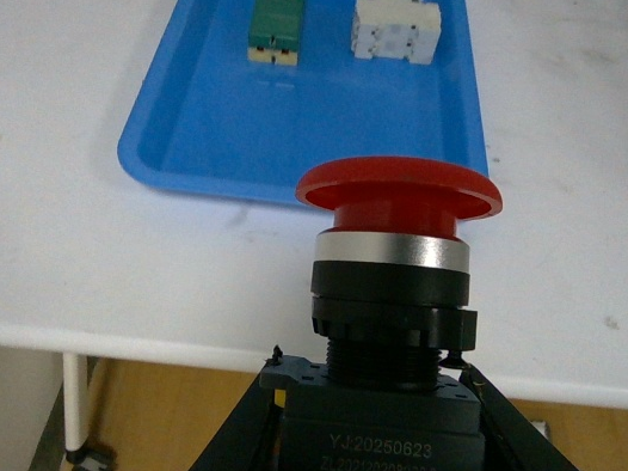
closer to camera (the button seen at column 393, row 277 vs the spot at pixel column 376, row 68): button seen at column 393, row 277
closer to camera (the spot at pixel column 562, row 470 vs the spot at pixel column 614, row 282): spot at pixel column 562, row 470
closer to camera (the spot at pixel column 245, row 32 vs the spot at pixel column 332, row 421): spot at pixel column 332, row 421
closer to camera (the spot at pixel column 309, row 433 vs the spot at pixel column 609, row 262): spot at pixel column 309, row 433
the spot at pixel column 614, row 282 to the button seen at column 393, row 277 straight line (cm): 34.1
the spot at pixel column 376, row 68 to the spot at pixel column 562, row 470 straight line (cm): 42.6
